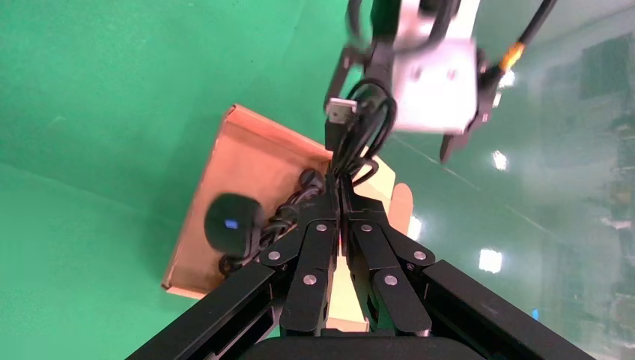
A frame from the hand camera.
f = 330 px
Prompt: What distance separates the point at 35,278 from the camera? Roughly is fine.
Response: About 33 centimetres

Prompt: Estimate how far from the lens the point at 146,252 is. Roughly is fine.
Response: About 38 centimetres

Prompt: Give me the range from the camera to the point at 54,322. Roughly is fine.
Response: About 33 centimetres

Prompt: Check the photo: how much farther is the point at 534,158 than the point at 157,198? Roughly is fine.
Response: About 57 centimetres

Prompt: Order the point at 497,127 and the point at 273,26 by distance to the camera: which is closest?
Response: The point at 273,26

